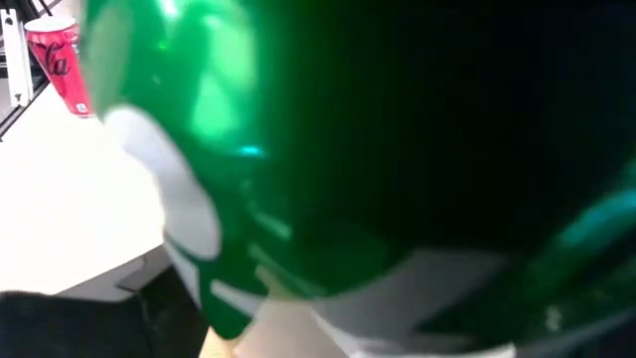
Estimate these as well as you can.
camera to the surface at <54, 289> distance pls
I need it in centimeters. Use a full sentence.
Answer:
The camera is separated from the surface at <54, 289> by 27.7 centimeters.
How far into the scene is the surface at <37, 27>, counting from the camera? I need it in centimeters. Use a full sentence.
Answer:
In this image, the depth of the surface at <37, 27> is roughly 39.6 centimeters.
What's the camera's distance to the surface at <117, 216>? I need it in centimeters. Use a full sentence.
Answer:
Relative to the camera, the surface at <117, 216> sits at a depth of 33.8 centimeters.
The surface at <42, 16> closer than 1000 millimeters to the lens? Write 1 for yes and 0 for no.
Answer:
1
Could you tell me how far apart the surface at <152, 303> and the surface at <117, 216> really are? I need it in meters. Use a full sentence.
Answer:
The distance separating the surface at <152, 303> and the surface at <117, 216> is roughly 0.327 meters.
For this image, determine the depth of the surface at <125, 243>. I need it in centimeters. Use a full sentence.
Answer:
The surface at <125, 243> sits 31.4 centimeters from the camera.
